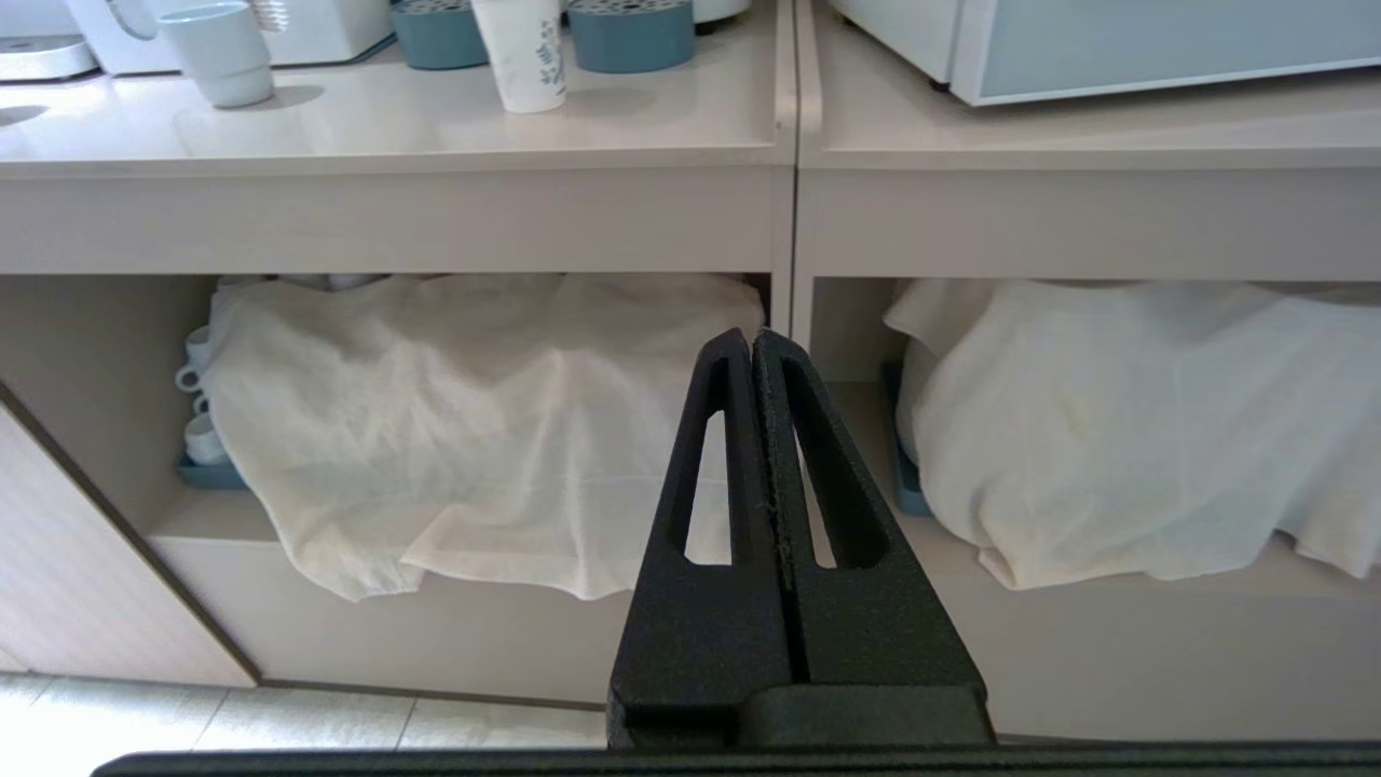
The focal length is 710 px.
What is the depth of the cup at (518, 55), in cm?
55.4
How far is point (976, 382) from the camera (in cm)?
71.3
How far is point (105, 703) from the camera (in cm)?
115.0
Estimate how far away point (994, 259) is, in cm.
52.7
